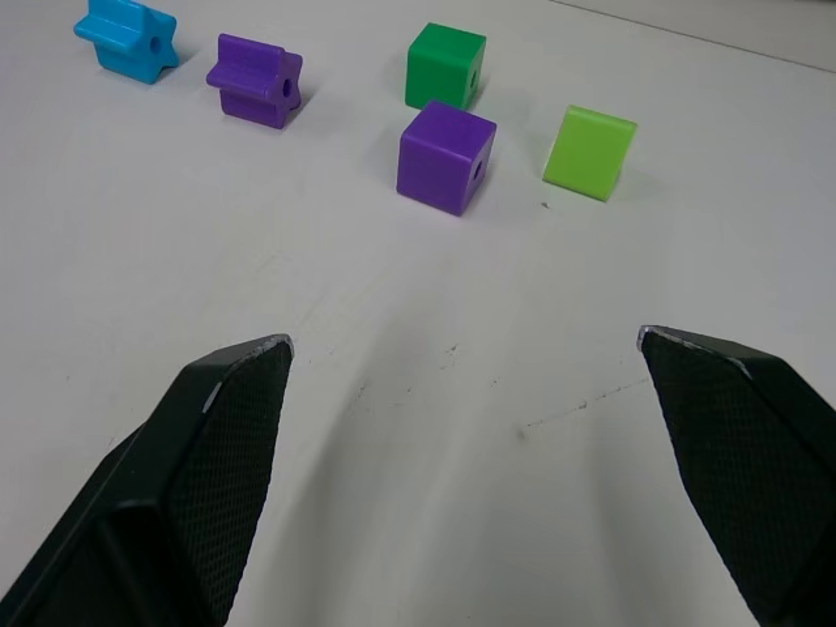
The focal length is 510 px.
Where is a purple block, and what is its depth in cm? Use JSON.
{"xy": [254, 75], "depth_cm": 21.3}
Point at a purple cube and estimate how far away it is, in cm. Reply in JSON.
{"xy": [446, 144], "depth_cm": 18.4}
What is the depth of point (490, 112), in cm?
24.3
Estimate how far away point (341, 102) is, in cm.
24.1
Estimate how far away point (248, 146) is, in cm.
21.7
